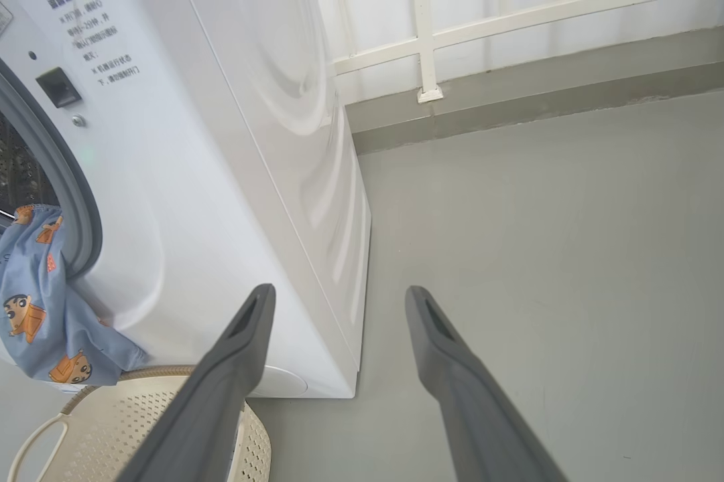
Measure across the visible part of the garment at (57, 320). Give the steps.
True size ≈ 20.0 cm
Opposite edges: (5, 232), (95, 384)
Size in pixels = sqrt((95 - 5)^2 + (384 - 232)^2) = 177 px
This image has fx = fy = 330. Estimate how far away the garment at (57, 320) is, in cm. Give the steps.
Depth = focal length * true size / size in pixels = 330 * 20.0 / 177 = 37.3 cm
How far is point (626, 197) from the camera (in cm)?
57.2
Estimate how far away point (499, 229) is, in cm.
61.0
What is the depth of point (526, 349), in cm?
43.7
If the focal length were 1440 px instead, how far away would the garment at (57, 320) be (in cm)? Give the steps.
Depth = focal length * true size / size in pixels = 1440 * 20.0 / 177 = 162.7 cm
